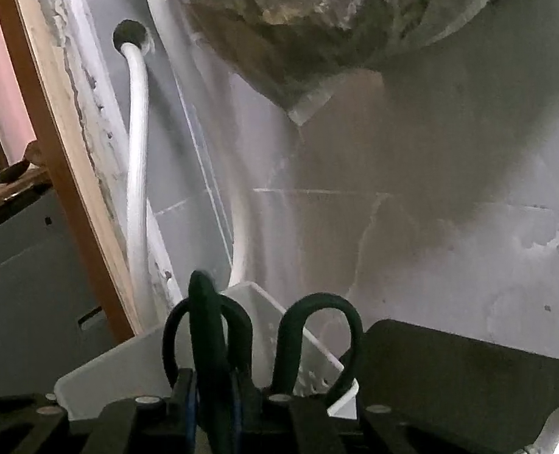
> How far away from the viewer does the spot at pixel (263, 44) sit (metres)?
In camera coordinates, the spot at pixel (263, 44) has a depth of 0.250 metres.
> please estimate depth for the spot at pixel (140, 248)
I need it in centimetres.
The spot at pixel (140, 248) is at a depth of 38.5 centimetres.
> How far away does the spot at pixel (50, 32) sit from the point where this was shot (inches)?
Looking through the camera, the spot at pixel (50, 32) is about 17.2 inches away.
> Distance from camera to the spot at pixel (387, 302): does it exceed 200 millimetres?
yes
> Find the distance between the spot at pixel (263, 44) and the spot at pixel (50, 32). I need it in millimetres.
The 3D distance between the spot at pixel (263, 44) and the spot at pixel (50, 32) comes to 332 millimetres.
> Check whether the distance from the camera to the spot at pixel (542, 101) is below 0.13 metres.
no
